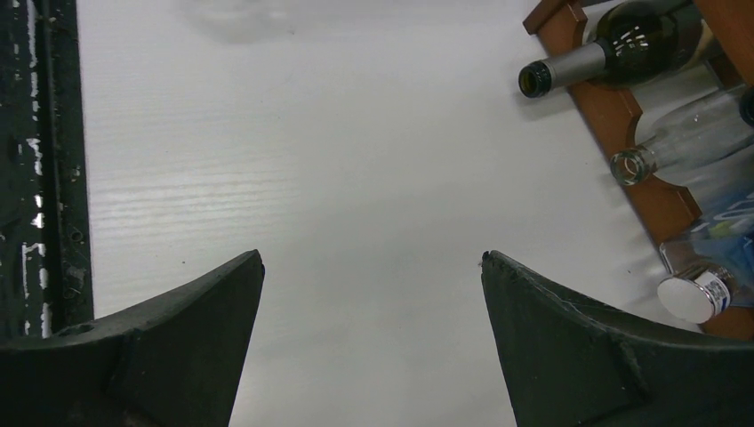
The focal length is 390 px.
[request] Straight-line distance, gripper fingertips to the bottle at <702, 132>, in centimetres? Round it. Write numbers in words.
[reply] Thirty-two centimetres
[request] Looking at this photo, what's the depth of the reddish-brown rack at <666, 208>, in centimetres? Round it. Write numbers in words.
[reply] Thirty-two centimetres
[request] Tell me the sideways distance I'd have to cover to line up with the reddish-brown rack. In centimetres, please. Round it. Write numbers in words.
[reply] Twenty-five centimetres right
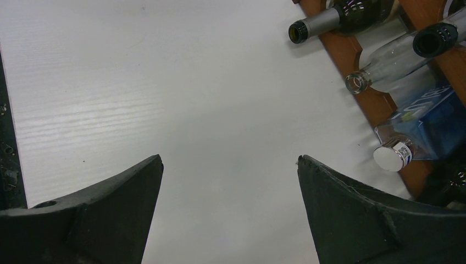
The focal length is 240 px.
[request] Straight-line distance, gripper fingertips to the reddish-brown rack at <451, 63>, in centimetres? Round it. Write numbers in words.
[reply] Twenty-seven centimetres
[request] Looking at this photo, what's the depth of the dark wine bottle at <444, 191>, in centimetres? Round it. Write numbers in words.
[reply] Thirty-one centimetres
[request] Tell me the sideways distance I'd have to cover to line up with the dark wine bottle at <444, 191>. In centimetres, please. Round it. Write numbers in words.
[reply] Twenty-eight centimetres right
